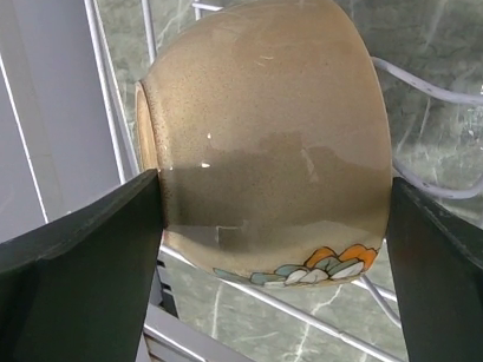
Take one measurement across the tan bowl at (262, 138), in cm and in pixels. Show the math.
Real span ≈ 9.5 cm
Opposite edges: (240, 3), (289, 286)
Span in pixels = √((289 − 240)² + (286 − 3)²) = 287 px
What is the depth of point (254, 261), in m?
0.14
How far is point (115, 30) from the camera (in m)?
0.32
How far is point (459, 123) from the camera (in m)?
0.21
